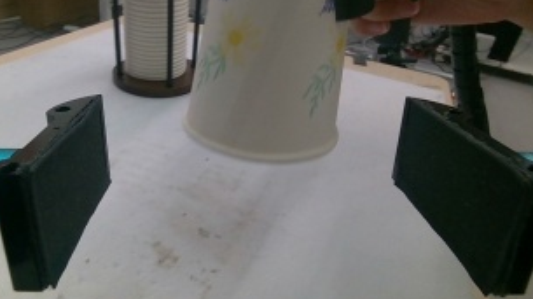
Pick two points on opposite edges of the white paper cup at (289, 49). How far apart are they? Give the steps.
Physical span ≈ 5.4 cm
Endpoints: (203, 40), (342, 55)
Span in the image = sqrt((342 - 203)^2 + (55 - 40)^2) = 140 px
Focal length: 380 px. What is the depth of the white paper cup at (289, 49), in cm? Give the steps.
Distance from the camera = focal length * physical span / span in the image = 380 * 5.4 / 140 = 14.7 cm
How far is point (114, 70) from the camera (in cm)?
45.7
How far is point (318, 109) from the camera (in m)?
0.145
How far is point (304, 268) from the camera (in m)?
0.234
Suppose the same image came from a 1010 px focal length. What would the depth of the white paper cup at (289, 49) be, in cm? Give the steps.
Distance from the camera = focal length * physical span / span in the image = 1010 * 5.4 / 140 = 39.0 cm
